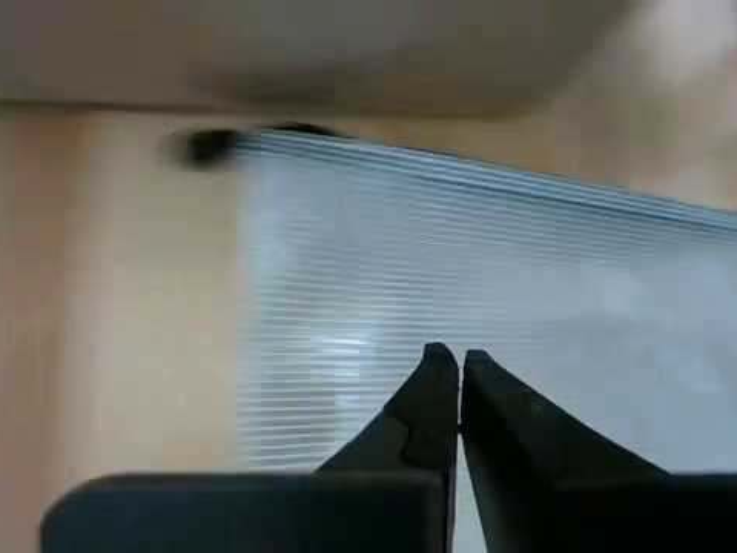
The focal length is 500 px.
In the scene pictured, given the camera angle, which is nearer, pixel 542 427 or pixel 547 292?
pixel 542 427

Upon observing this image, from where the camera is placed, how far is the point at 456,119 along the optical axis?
208 mm

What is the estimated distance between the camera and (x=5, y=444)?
5.16 inches

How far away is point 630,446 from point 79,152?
221mm

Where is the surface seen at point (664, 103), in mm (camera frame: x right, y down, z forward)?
(162, -95, 258)

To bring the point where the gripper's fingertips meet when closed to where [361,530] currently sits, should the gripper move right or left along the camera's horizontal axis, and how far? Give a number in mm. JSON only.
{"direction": "left", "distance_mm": 20}

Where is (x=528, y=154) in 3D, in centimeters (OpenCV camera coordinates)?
(7.1, -5.4, 21.6)

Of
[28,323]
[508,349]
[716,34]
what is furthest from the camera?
[716,34]

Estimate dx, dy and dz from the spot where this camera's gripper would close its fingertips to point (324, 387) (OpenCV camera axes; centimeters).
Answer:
(-3.3, 1.5, 5.1)

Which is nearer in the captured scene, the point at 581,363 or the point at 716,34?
the point at 581,363

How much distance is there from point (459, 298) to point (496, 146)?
0.073 metres

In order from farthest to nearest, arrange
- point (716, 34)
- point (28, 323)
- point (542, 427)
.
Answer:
point (716, 34)
point (28, 323)
point (542, 427)

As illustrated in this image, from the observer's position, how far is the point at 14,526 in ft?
0.416

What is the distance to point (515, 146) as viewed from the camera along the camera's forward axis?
214mm

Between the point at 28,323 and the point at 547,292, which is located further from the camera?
the point at 547,292

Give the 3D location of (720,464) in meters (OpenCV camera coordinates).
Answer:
(0.153, 0.082, 0.201)

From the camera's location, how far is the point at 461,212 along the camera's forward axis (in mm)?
195

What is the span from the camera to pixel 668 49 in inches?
10.78

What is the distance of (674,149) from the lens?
0.820ft

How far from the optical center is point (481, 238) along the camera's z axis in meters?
0.194

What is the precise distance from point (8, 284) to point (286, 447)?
0.087 meters

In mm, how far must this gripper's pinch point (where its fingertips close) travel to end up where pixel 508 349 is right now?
83

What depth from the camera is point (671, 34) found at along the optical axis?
0.280 metres

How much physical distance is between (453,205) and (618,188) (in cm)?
9.3

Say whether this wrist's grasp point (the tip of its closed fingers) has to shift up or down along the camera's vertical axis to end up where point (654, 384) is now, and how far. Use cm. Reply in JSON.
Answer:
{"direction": "down", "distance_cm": 2.6}

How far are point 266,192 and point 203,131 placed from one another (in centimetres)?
2.9

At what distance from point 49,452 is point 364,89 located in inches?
5.71
